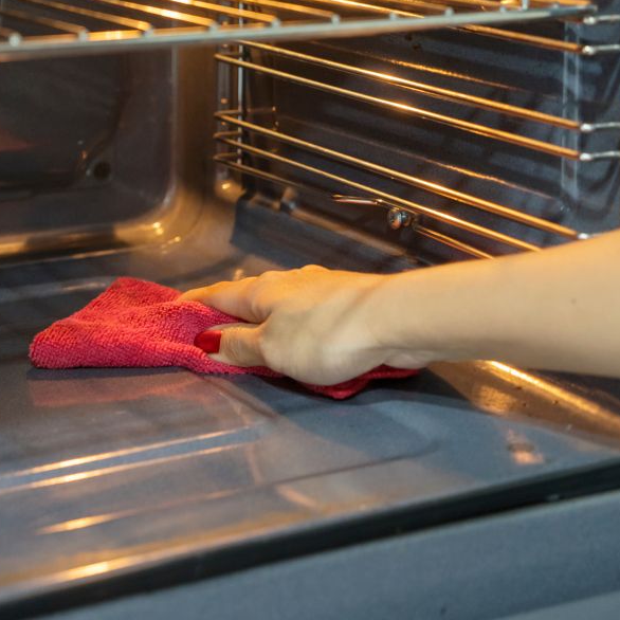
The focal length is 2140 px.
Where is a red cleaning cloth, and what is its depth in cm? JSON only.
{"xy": [155, 335], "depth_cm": 129.1}
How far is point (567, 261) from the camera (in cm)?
107.4
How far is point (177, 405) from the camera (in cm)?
122.5
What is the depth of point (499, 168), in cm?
128.9
